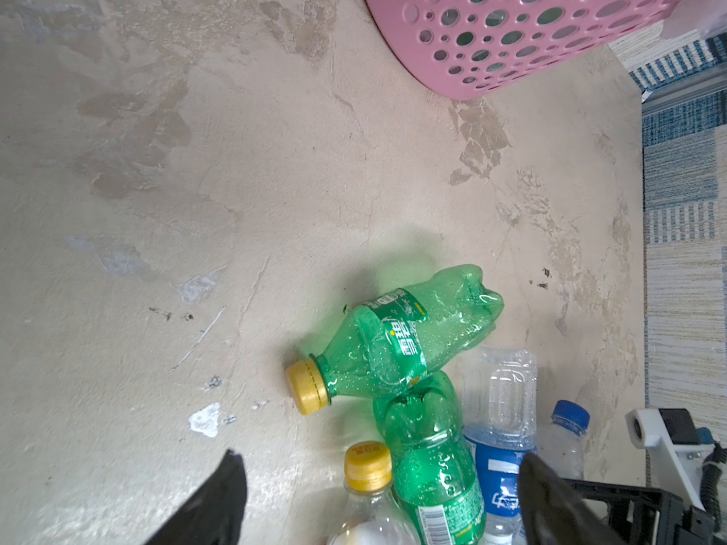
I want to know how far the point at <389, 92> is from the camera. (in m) About 0.288 meters.
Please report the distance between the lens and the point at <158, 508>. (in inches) About 7.4 inches.
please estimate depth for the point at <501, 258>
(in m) About 0.367 meters.
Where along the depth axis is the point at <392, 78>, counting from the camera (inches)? About 11.4 inches.
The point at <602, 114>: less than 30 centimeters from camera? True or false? False.
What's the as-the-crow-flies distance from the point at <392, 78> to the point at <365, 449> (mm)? About 269 millimeters.
